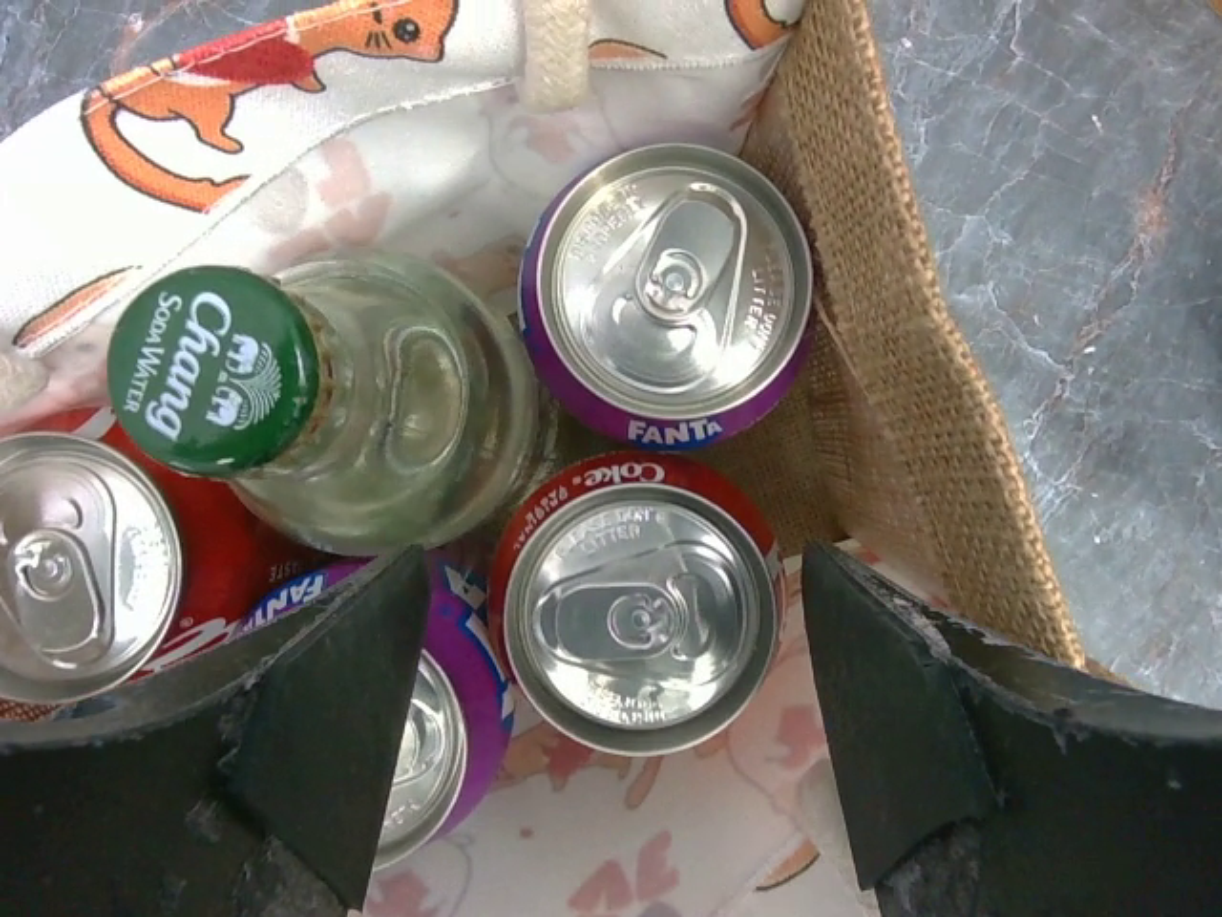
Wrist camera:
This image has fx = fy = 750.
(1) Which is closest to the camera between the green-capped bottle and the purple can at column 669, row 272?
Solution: the green-capped bottle
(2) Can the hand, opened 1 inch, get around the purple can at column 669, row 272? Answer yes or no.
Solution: no
